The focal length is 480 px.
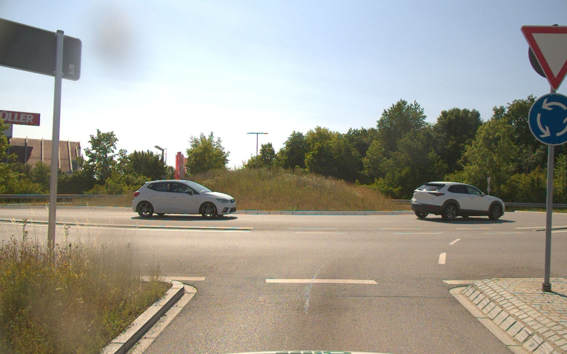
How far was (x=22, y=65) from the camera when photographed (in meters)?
5.45

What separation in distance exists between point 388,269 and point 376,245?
3230 mm

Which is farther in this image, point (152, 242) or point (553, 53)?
point (152, 242)

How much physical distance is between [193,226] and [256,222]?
101 inches

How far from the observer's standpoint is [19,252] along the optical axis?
201 inches

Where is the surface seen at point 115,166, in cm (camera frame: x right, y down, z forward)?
(-2369, -96, 6522)

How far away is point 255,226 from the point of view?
1489cm

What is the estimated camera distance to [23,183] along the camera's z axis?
52842mm

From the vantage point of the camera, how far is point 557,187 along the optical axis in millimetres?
44832

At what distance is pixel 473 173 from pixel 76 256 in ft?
156

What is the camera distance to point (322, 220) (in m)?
17.7

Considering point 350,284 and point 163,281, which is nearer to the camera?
point 163,281

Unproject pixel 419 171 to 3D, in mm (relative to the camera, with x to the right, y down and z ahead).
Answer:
(15668, -273, 56781)

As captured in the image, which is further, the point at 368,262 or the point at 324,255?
the point at 324,255

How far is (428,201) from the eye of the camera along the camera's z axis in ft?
62.7

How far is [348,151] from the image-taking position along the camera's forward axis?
73.5m

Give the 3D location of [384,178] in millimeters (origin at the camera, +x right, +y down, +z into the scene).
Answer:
(12374, 497, 61131)

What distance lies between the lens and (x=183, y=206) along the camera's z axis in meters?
18.3

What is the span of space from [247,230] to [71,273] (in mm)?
9025

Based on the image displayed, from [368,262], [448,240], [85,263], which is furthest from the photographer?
[448,240]

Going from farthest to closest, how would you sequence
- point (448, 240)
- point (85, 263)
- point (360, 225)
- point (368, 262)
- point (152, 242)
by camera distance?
point (360, 225) → point (448, 240) → point (152, 242) → point (368, 262) → point (85, 263)

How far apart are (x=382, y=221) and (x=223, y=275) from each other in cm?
1145

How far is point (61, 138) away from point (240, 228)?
8.75m
